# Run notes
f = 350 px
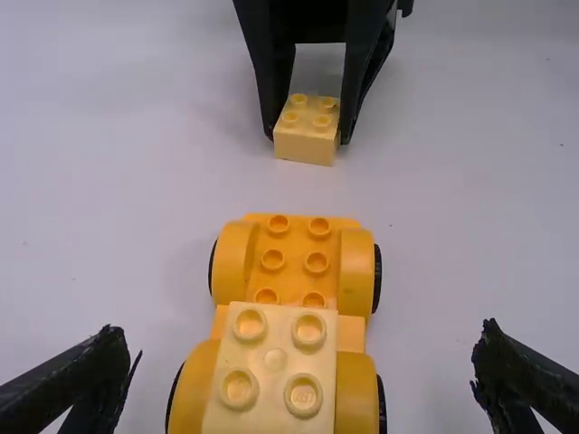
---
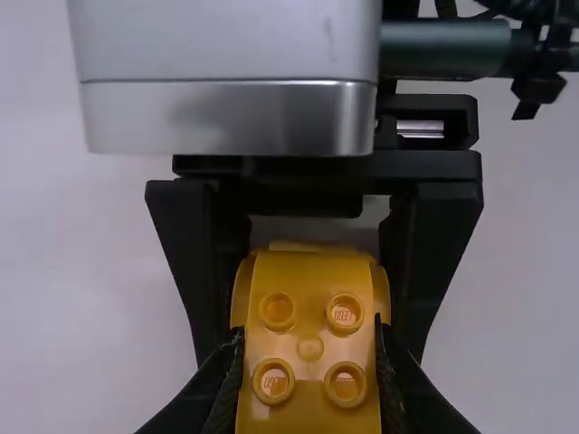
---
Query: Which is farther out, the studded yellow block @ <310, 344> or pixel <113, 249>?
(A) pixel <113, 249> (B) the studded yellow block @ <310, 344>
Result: (A) pixel <113, 249>
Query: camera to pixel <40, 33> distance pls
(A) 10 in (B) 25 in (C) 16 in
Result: (A) 10 in
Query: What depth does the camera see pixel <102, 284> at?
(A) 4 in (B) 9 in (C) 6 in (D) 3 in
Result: (C) 6 in
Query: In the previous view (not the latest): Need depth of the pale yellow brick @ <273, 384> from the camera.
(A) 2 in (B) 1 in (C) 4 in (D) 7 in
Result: (C) 4 in
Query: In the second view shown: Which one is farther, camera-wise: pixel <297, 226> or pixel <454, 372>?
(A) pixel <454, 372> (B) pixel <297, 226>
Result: (B) pixel <297, 226>
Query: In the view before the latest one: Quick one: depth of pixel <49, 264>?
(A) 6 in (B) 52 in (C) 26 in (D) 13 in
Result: (A) 6 in
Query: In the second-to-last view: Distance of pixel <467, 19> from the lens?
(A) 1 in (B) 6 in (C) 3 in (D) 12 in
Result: (D) 12 in
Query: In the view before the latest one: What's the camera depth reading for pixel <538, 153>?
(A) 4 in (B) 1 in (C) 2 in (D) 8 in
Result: (D) 8 in
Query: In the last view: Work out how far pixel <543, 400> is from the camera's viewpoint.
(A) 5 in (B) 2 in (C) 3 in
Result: (A) 5 in
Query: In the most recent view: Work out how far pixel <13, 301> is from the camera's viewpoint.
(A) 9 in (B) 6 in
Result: (B) 6 in
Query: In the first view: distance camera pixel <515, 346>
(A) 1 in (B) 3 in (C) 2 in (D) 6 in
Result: (B) 3 in
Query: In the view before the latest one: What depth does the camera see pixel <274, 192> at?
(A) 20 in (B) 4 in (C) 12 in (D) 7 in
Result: (D) 7 in
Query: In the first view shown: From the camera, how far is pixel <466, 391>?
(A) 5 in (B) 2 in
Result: (A) 5 in
